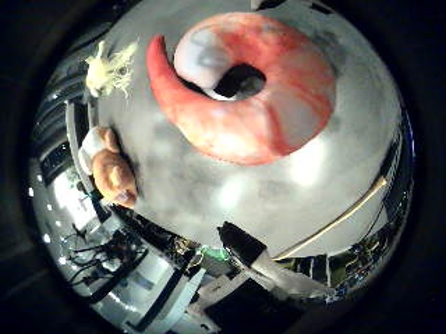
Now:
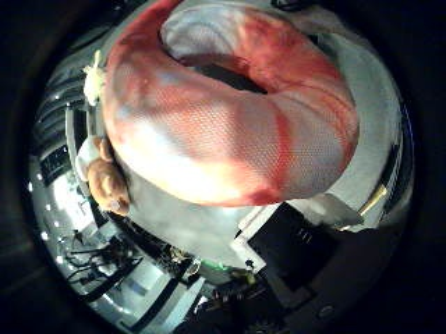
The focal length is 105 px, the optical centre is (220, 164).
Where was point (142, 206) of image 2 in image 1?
[150, 196]
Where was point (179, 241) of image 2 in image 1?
[186, 230]
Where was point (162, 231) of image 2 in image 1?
[168, 221]
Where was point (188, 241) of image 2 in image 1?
[197, 229]
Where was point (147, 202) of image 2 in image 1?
[154, 192]
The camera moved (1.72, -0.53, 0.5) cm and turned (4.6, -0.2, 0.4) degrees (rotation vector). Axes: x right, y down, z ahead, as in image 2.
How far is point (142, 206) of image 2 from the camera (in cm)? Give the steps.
In image 1: (150, 196)
Lens distortion: too large to triangulate
Depth: about 19.4 cm
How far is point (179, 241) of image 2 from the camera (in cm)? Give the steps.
In image 1: (186, 230)
Lens distortion: too large to triangulate
Depth: about 19.4 cm
